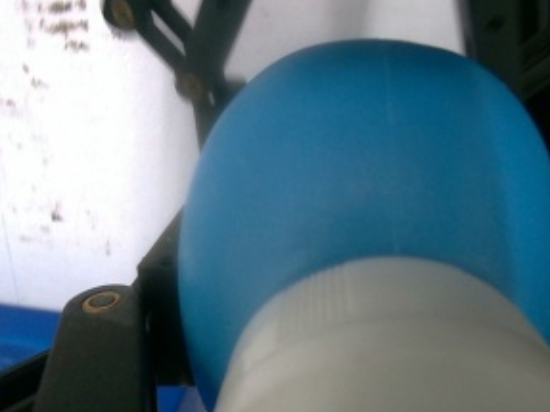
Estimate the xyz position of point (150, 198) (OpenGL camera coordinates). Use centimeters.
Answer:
(-8.3, 0.5, -28.5)

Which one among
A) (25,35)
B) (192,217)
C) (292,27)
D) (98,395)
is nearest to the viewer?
(98,395)

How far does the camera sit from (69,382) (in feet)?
0.22

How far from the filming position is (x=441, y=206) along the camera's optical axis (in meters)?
0.07

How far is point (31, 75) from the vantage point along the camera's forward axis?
26.7 centimetres

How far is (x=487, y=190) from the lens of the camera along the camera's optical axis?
0.250 feet

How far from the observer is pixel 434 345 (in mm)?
52

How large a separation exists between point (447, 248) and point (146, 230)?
0.821ft

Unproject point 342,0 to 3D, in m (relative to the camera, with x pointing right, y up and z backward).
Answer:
(0.038, 0.115, -0.231)

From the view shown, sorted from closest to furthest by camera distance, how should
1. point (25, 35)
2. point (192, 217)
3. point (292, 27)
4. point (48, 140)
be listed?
1. point (192, 217)
2. point (292, 27)
3. point (25, 35)
4. point (48, 140)

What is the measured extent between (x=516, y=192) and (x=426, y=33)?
18.4cm

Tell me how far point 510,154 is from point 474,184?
0.036ft

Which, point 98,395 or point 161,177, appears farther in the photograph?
point 161,177

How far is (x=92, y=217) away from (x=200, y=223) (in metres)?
0.24

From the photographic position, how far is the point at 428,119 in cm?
7.8

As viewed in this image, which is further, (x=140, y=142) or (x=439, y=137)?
(x=140, y=142)

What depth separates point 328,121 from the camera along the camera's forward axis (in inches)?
3.13

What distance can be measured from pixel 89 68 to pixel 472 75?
0.795ft

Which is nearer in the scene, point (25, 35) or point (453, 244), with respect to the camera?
point (453, 244)

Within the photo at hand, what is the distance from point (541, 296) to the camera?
0.08 metres

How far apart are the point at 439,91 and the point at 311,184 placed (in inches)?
1.26

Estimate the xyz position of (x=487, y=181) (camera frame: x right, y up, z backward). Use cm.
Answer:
(4.0, 0.5, -7.6)

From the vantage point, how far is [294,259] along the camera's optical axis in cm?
7.7
